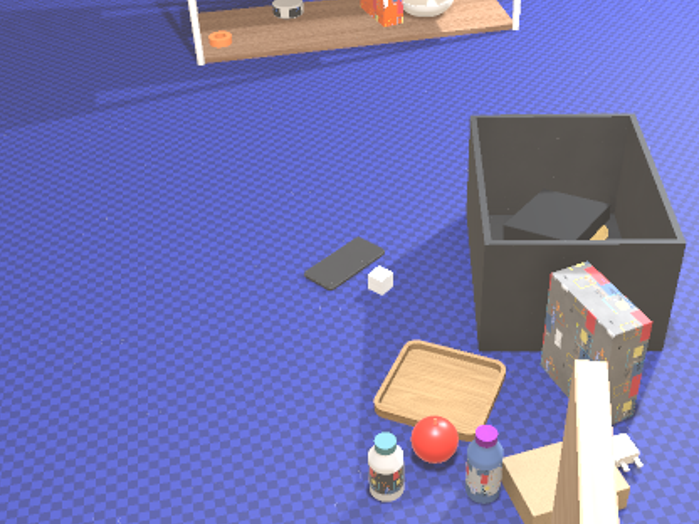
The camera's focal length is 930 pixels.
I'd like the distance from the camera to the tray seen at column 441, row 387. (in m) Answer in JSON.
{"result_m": 1.46}

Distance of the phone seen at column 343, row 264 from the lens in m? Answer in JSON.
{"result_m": 1.71}

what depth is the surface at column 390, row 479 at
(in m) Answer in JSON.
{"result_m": 1.27}

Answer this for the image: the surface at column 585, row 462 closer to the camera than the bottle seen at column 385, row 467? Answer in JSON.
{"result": true}

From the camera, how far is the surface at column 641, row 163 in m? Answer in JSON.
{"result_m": 1.60}

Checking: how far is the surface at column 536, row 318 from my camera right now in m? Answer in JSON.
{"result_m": 1.48}

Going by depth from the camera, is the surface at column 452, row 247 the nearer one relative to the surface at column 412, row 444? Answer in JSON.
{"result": false}

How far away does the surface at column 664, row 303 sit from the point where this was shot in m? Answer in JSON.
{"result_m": 1.44}

